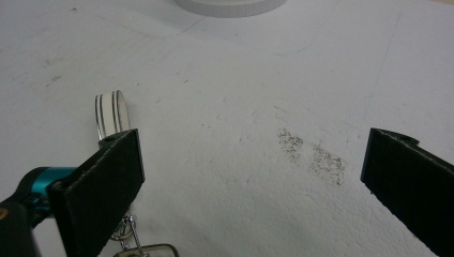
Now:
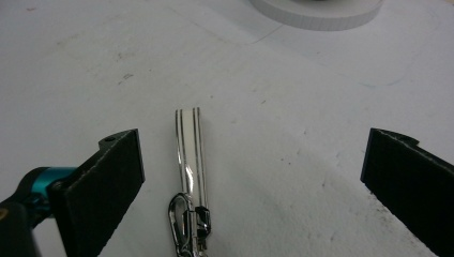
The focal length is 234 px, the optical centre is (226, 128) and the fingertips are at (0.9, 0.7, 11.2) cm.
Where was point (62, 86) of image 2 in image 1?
out of view
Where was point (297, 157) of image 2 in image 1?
[216, 121]
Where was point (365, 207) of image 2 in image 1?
[277, 150]
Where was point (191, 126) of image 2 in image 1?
[110, 107]
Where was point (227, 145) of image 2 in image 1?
[151, 121]
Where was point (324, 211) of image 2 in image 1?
[241, 160]
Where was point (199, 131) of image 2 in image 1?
[118, 109]
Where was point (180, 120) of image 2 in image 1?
[99, 103]
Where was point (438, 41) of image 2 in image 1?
[338, 13]
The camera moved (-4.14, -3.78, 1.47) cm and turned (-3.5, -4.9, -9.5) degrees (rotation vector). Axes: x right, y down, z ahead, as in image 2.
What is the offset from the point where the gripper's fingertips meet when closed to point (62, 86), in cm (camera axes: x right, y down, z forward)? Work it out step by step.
Match in image 1: out of view, so can't triangulate
Depth by eye: about 20.8 cm
Right of the camera: about -14.8 cm
Down from the camera: about -3.8 cm
From the fingertips = (right, down, depth) - fingertips = (-14.8, -3.8, 20.8) - (0.9, 0.7, 11.2) = (-15.7, -4.5, 9.6) cm
Between the fingers? no
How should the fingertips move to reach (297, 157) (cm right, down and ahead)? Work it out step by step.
Match in image 1: (216, 121)
Lens distortion: small
With the camera's turn undone = (216, 121) rotated by (3.5, 4.9, 9.5) degrees = (238, 107)
Disparity in x = 238 - 297 = -59 px
Pixels from centre = 238 - 226 = 12 px
Depth = (focal length * move right - pixels from centre * move ahead) / disparity = (234 * (-4.14) - 12 * 1.47) / (-59) = (-968.76 - 17.64) / (-59) = -986.4 / (-59) = 16.7 cm
Right of the camera = (x - centre x) * depth / focal length = (297 - 226) * 16.7 / 234 = 5.1 cm
Down from the camera = (y - centre y) * depth / focal length = (157 - 128) * 16.7 / 234 = 2.1 cm
From the fingertips = (right, down, depth) - fingertips = (5.1, 2.1, 16.7) - (0.9, 0.7, 11.2) = (4.2, 1.4, 5.5) cm
Between the fingers? no
